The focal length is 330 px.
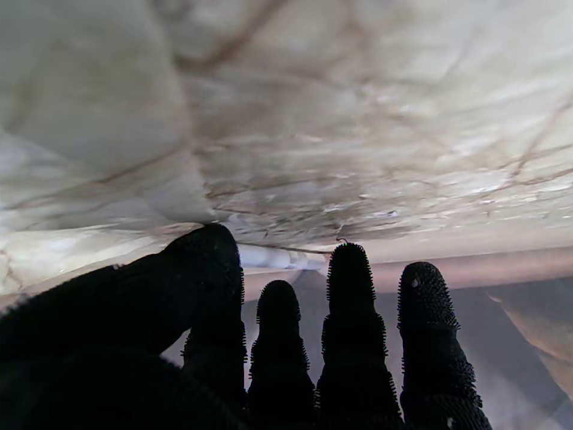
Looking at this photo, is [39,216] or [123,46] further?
[39,216]

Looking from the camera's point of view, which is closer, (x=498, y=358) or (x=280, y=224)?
(x=280, y=224)

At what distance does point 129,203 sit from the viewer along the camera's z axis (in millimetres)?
70

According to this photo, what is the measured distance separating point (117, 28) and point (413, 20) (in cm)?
2.5

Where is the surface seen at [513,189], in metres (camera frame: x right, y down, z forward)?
(0.063, -0.007, 0.089)

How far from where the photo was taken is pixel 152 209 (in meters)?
0.075

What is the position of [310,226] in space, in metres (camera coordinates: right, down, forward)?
(0.008, 0.004, 0.114)

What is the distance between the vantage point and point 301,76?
35 millimetres

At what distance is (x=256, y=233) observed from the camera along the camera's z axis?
11.8cm

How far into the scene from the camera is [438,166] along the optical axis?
67 mm

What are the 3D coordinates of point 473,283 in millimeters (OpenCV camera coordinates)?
(197, 73, 338)

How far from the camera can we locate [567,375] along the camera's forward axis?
29.1 centimetres

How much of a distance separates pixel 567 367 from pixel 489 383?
0.232ft

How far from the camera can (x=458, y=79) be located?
3.8 cm

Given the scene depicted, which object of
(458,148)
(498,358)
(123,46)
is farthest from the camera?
(498,358)

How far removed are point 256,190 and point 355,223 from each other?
0.059 meters

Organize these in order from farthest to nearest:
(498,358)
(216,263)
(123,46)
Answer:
(498,358) → (216,263) → (123,46)

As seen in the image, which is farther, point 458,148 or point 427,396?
point 427,396

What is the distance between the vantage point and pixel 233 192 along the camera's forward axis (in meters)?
0.070

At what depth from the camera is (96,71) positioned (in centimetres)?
3.2

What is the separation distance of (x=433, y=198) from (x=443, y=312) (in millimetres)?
38

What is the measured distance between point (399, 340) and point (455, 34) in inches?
13.57

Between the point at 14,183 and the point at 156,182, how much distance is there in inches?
0.88
